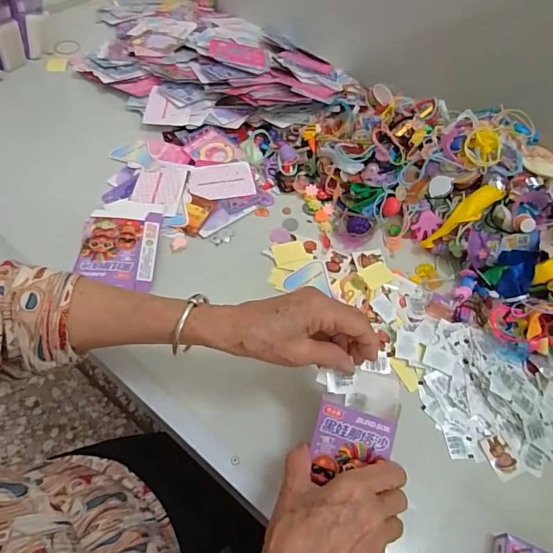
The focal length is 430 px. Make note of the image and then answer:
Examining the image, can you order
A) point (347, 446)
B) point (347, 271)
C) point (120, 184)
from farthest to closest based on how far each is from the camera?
point (120, 184) → point (347, 271) → point (347, 446)

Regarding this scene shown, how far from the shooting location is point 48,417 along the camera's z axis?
3.319ft

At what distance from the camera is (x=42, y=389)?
41.17 inches

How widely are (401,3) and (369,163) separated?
1.432 ft

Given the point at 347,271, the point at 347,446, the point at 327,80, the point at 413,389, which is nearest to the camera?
the point at 347,446

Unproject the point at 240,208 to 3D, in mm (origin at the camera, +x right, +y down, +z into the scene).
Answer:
(-49, -91, 576)

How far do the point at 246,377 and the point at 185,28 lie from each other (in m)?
0.67

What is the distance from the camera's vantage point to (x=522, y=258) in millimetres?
494

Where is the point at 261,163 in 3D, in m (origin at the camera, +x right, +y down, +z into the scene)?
(-0.022, -0.163, 0.617)

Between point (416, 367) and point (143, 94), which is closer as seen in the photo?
point (416, 367)

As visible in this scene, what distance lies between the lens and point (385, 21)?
2.787 ft

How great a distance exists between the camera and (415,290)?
1.705 ft

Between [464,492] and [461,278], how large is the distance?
0.803 ft

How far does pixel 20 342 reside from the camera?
1.127 ft

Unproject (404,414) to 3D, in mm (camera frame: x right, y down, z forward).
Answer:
(131, 141, 438)

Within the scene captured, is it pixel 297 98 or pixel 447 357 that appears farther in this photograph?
pixel 297 98

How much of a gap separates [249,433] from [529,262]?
1.203ft

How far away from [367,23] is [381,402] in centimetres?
79.1

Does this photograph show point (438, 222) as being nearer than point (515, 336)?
No

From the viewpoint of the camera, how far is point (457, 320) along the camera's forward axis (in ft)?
1.63

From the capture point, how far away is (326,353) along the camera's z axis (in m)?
0.35

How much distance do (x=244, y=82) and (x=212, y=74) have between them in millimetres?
54

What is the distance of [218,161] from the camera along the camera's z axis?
2.033 feet
